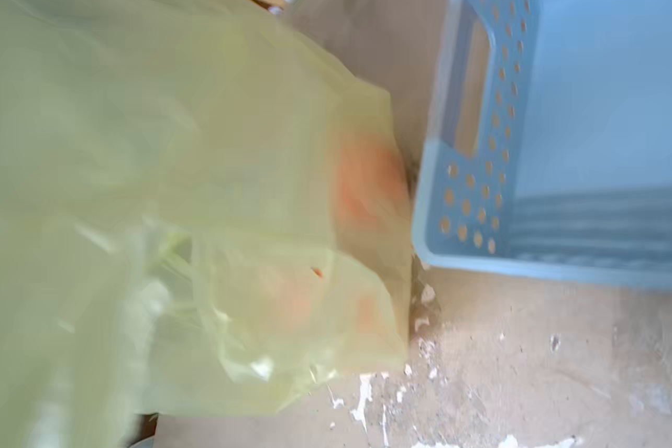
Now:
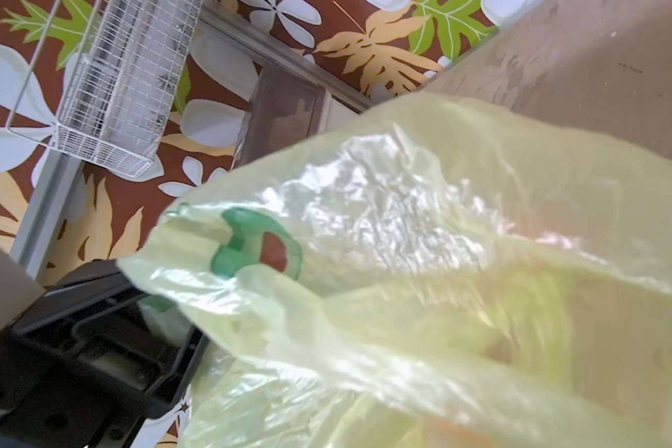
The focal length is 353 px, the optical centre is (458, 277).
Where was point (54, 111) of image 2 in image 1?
out of view
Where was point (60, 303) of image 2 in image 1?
moved
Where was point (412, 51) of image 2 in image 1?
out of view
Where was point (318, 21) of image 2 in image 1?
out of view
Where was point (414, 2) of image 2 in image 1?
out of view
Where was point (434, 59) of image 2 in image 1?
out of view
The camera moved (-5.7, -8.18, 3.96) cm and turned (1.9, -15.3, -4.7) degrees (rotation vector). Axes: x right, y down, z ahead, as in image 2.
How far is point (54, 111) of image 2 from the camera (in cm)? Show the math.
In image 1: out of view, so can't triangulate
Depth by eye: about 48.9 cm
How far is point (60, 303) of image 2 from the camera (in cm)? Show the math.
In image 1: it moved, so can't triangulate
Depth by eye: about 14.7 cm
